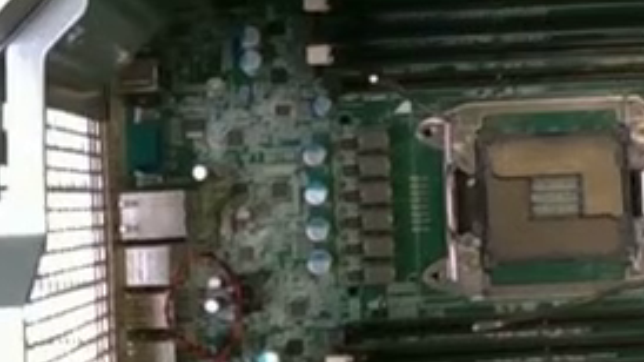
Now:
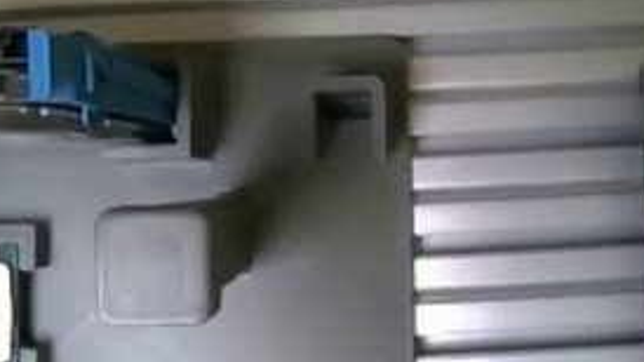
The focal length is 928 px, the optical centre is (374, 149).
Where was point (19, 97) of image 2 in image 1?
out of view
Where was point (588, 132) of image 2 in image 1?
hidden
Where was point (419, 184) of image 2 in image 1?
out of view
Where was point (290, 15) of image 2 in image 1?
out of view
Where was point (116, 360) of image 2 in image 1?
out of view
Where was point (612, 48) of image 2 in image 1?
out of view
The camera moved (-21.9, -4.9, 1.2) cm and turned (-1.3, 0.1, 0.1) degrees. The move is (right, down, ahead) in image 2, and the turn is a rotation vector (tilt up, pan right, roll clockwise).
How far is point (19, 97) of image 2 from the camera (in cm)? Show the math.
Match in image 1: out of view, so can't triangulate
Depth by eye: about 21.4 cm
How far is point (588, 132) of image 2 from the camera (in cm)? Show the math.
Match in image 1: hidden, so can't triangulate
Depth by eye: about 37.1 cm
